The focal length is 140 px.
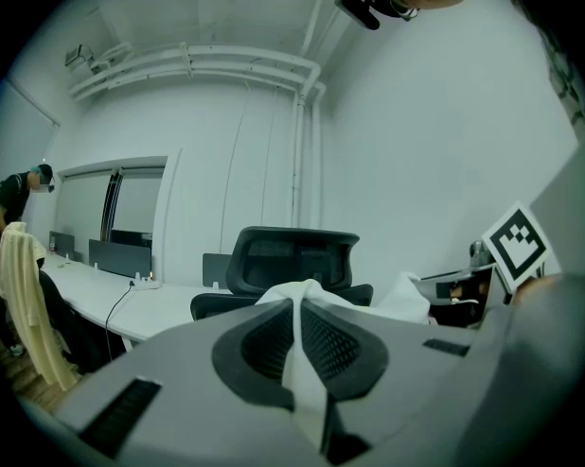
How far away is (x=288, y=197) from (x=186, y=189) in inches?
32.07

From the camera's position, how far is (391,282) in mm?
725

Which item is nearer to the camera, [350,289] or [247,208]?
[350,289]

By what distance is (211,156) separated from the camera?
3.327 ft

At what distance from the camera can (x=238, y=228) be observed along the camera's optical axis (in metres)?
1.064

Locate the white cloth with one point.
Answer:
(303, 367)

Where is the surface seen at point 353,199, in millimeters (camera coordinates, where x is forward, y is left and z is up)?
(1096, -501, 276)

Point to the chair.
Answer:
(297, 257)

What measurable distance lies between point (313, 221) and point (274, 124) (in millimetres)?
1021

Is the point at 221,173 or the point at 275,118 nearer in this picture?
the point at 221,173

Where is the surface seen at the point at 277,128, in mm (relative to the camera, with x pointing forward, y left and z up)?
(1175, 146, 1011)

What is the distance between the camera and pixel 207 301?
27.0cm

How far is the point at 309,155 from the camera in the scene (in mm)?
1262

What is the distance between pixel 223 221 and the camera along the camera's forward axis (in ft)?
3.400

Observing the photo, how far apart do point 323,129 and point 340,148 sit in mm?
323

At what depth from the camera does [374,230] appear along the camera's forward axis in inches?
34.95

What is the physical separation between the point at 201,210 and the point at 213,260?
41.0 centimetres

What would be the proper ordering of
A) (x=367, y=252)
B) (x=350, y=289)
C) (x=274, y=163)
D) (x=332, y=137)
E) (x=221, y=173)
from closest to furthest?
(x=350, y=289) < (x=367, y=252) < (x=221, y=173) < (x=274, y=163) < (x=332, y=137)

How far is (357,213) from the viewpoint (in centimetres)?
105.0
